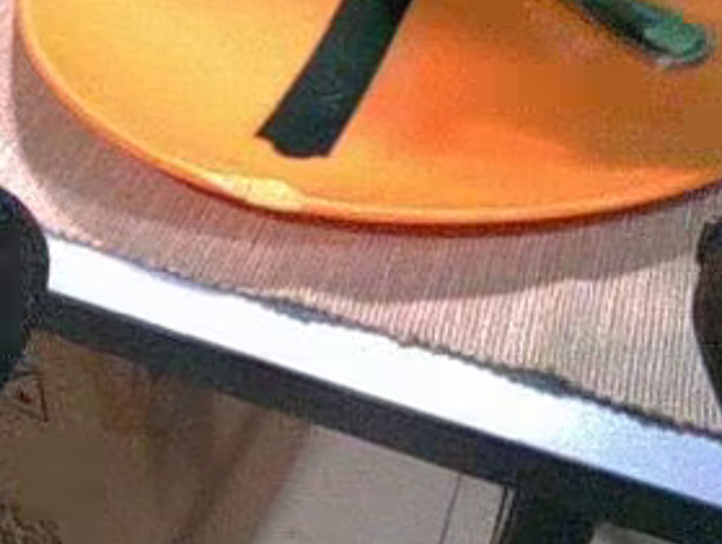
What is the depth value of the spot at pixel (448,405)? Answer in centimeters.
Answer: About 19.1 cm.
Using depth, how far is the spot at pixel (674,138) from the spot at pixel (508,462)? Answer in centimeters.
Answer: My estimate is 8.1 cm.
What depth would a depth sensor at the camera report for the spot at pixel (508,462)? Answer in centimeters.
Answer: I'd estimate 19.1 cm.
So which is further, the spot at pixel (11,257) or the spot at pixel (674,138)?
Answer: I think the spot at pixel (674,138).
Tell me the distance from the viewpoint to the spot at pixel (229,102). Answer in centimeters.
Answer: The camera is 22.4 cm from the spot at pixel (229,102).
